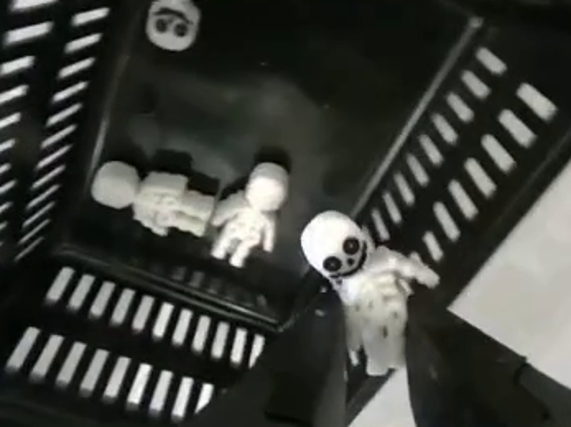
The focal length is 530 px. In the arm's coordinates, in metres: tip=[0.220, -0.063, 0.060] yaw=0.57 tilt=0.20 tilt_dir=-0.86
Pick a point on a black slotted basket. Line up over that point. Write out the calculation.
Black slotted basket: pixel (412, 63)
Going straight down, the gripper lands at: (355, 182)
Gap right in the image ~ 0.015 m
Gap up in the image ~ 0.036 m
Image right, in the arm's axes = (cos(yaw), sin(yaw)) = (cos(0.57), sin(0.57)) = (0.842, 0.540)
Image up, in the arm's axes = (-sin(yaw), cos(yaw)) = (-0.540, 0.842)
Move = gap right * image right + gap up * image up = 0.015 * (0.842, 0.540) + 0.036 * (-0.540, 0.842) = (-0.007, 0.038) m
Goal = tip + move = (0.220, -0.063) + (-0.007, 0.038) = (0.213, -0.025) m
Length of the move = sqrt((-0.007)**2 + 0.038**2) = 0.039 m
Lined up before the move (within 0.02 m)? 0.039 >= 0.02, so no
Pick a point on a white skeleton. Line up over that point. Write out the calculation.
White skeleton: pixel (244, 219)
Going straight down, the gripper lands at: (355, 182)
Gap right in the image ~ -0.034 m
Gap up in the image ~ -0.009 m
Image right, in the arm's axes = (cos(yaw), sin(yaw)) = (cos(0.57), sin(0.57)) = (0.842, 0.540)
Image up, in the arm's axes = (-sin(yaw), cos(yaw)) = (-0.540, 0.842)
Move = gap right * image right + gap up * image up = -0.034 * (0.842, 0.540) + (-0.009) * (-0.540, 0.842) = (-0.024, -0.026) m
Goal = tip + move = (0.220, -0.063) + (-0.024, -0.026) = (0.196, -0.089) m
Length of the move = sqrt((-0.024)**2 + (-0.026)**2) = 0.035 m
Lined up before the move (within 0.02 m)? 0.035 >= 0.02, so no
